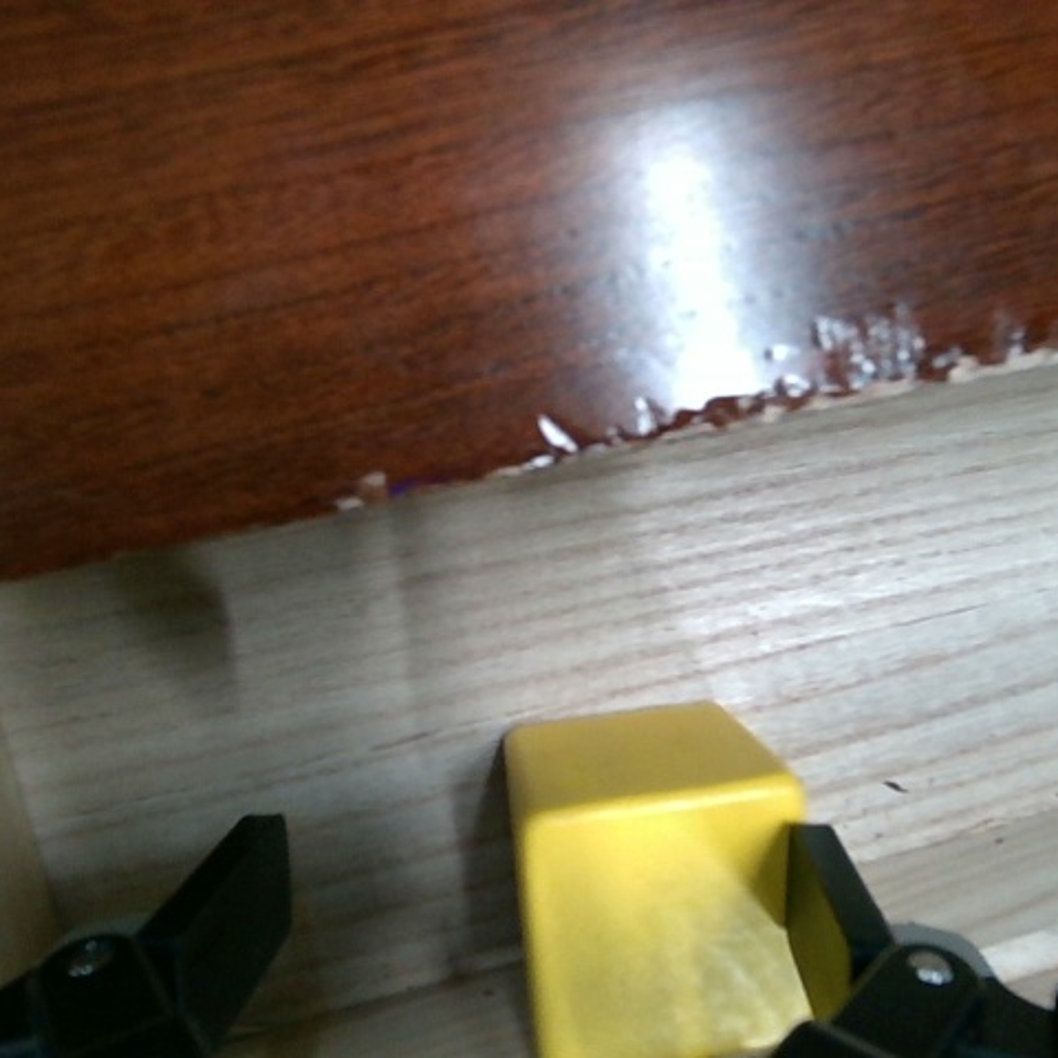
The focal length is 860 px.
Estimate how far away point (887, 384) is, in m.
0.101
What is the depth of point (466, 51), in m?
0.092
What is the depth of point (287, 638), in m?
0.174
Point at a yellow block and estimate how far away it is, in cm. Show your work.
Pixel: (653, 814)
Edges: (523, 900), (786, 872)
Size in the image = sqrt((786 - 523)**2 + (900 - 872)**2) = 264 px
Actual size ~ 4.4 cm
Depth = focal length * actual size / size in the image = 860 * 4.4 / 264 = 14.3 cm
